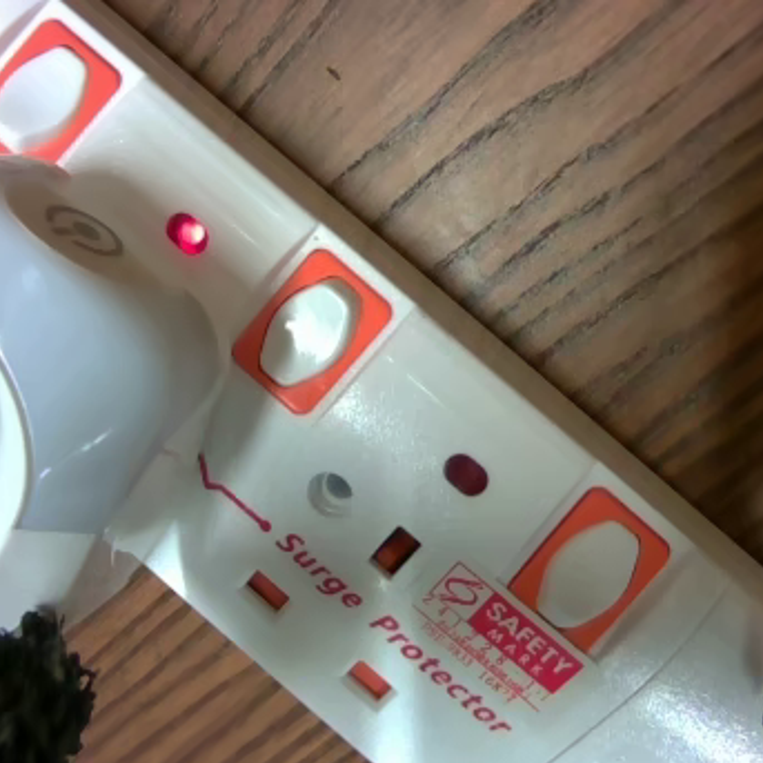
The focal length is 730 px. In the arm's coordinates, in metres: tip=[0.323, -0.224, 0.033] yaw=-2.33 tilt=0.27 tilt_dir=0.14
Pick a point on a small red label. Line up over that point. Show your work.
Small red label: pixel (506, 630)
Spot straight below the gripper: (463, 602)
Error right in the picture ≈ 0.007 m
Error up in the picture ≈ -0.004 m
Picture right, in the arm's axes = (cos(yaw), sin(yaw)) = (cos(-2.33), sin(-2.33)) = (-0.688, -0.725)
Picture up, in the arm's axes = (-sin(yaw), cos(yaw)) = (0.725, -0.688)
Move = error right × picture right + error up × picture up = 0.007 × (-0.688, -0.725) + (-0.004) × (0.725, -0.688) = (-0.008, -0.002) m
Target = tip + move = (0.323, -0.224) + (-0.008, -0.002) = (0.315, -0.226) m
Distance to move = √((-0.008)² + (-0.002)²) = 0.008 m
Lined up before the move (within 0.02 m)? 0.008 < 0.02, so yes
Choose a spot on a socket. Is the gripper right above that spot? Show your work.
Socket: pixel (408, 534)
Spot straight below the gripper: (463, 602)
Error right in the picture ≈ -0.009 m
Error up in the picture ≈ 0.009 m
Picture right, in the arm's axes = (cos(yaw), sin(yaw)) = (cos(-2.33), sin(-2.33)) = (-0.688, -0.725)
Picture up, in the arm's axes = (-sin(yaw), cos(yaw)) = (0.725, -0.688)
Move = error right × picture right + error up × picture up = -0.009 × (-0.688, -0.725) + 0.009 × (0.725, -0.688) = (0.013, 0.000) m
Target = tip + move = (0.323, -0.224) + (0.013, 0.000) = (0.336, -0.224) m
Distance to move = √(0.013² + 0.000²) = 0.013 m
Lined up (within 0.02 m)? 0.013 < 0.02, so yes
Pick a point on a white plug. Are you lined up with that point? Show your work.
White plug: pixel (7, 423)
Spot straight below the gripper: (463, 602)
Error right in the picture ≈ -0.046 m
Error up in the picture ≈ 0.034 m
Picture right, in the arm's axes = (cos(yaw), sin(yaw)) = (cos(-2.33), sin(-2.33)) = (-0.688, -0.725)
Picture up, in the arm's axes = (-sin(yaw), cos(yaw)) = (0.725, -0.688)
Move = error right × picture right + error up × picture up = -0.046 × (-0.688, -0.725) + 0.034 × (0.725, -0.688) = (0.056, 0.010) m
Target = tip + move = (0.323, -0.224) + (0.056, 0.010) = (0.379, -0.214) m
Distance to move = √(0.056² + 0.010²) = 0.057 m
Lined up (within 0.02 m)? 0.057 ≥ 0.02, so no
